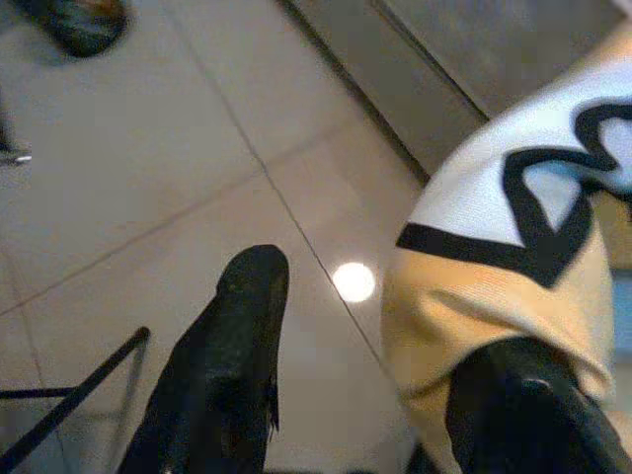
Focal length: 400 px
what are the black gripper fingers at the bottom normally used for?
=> they're used for grabbing and holding objects.
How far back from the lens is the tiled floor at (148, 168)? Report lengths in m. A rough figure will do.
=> 0.85 m
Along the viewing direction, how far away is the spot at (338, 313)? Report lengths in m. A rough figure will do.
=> 0.75 m
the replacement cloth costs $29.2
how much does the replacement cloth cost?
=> $29.2
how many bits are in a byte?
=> eight bits
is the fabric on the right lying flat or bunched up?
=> bunched up
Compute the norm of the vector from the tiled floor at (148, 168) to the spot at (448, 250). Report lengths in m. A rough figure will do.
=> 0.87 m
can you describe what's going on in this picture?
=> a gripper with two black fingers is seen from above a pale tiled floor, with its right finger against a piece of yellow and white fabric with thick black lines on it. a bright round light reflects off the tiles, and there's a grey surface with a long edge near the top. thin dark rods poke in at the lower left, and a blurry dark object sits in the top left corner.
